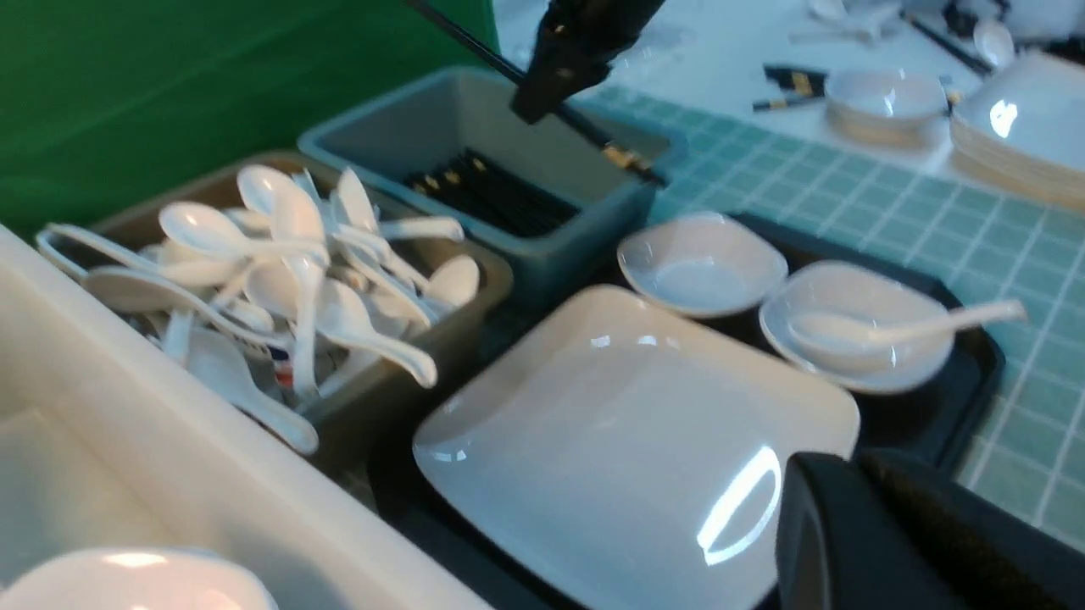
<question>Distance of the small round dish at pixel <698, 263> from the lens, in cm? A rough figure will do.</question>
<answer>The camera is 66cm from the small round dish at pixel <698, 263>.</answer>
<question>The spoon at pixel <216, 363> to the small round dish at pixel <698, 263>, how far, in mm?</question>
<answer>Approximately 392mm.</answer>
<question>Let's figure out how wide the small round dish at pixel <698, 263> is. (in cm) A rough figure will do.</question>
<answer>Just about 13cm.</answer>
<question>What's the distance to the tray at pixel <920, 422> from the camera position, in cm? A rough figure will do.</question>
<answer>Roughly 53cm.</answer>
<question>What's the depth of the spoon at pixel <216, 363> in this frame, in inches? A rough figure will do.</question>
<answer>Close to 19in.</answer>
